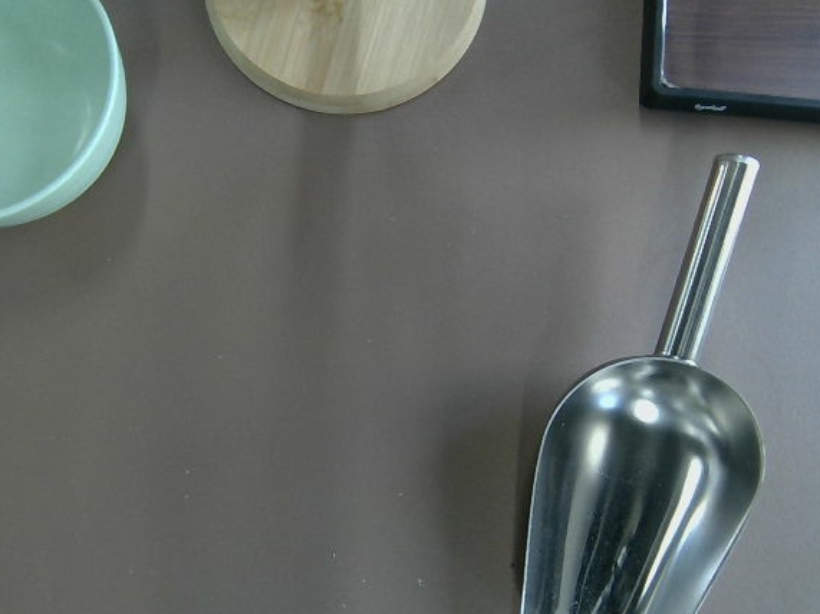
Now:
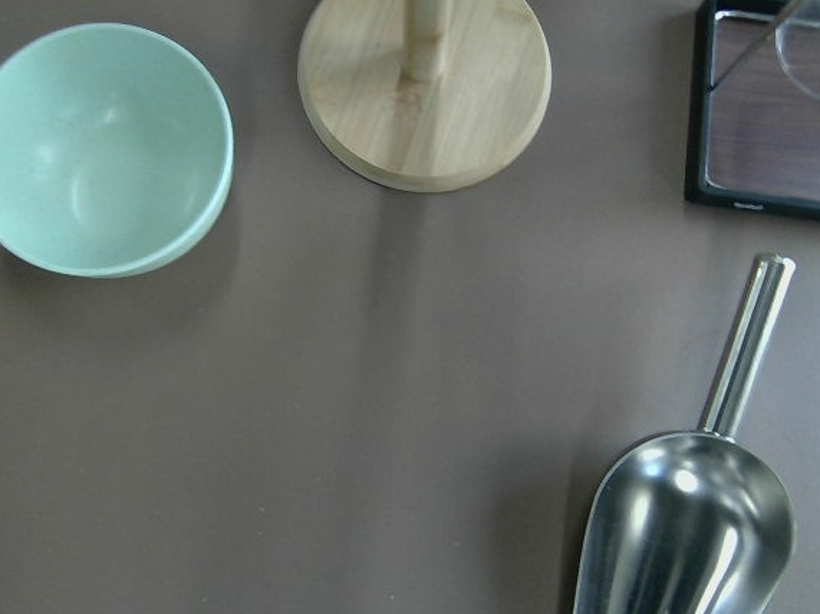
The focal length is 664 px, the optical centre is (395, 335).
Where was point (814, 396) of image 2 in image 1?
[786, 312]
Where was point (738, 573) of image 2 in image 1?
[704, 504]
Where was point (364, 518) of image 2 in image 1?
[302, 473]
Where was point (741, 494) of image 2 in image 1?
[705, 420]
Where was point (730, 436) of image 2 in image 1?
[690, 359]
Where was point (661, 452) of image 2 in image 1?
[617, 381]
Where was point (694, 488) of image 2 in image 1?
[655, 418]
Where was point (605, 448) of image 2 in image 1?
[559, 382]
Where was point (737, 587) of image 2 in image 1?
[703, 519]
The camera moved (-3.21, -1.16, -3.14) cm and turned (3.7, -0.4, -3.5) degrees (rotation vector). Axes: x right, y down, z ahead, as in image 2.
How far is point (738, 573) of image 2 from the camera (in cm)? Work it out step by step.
Same point in image 1: (704, 504)
Lens distortion: small
Corrected for the turn = (704, 504) rotated by (-3.7, 0.4, 3.5) degrees = (703, 570)
Disparity in x = 703 - 738 = -35 px
Pixels from centre = 703 - 395 = 308 px
Depth = (focal length * move right - pixels from centre * move ahead) / disparity = (664 * (-3.21) - 308 * (-3.14)) / (-35) = (-2131.44 - (-967.12)) / (-35) = -1164.32 / (-35) = 33.3 cm
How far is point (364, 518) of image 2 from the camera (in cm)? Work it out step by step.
Same point in image 1: (302, 473)
Lens distortion: small
Corrected for the turn = (302, 473) rotated by (-3.7, 0.4, 3.5) degrees = (296, 512)
Disparity in x = 296 - 364 = -68 px
Pixels from centre = 296 - 395 = -99 px
Depth = (focal length * move right - pixels from centre * move ahead) / disparity = (664 * (-3.21) - (-99) * (-3.14)) / (-68) = (-2131.44 - 310.86) / (-68) = -2442.3 / (-68) = 35.9 cm
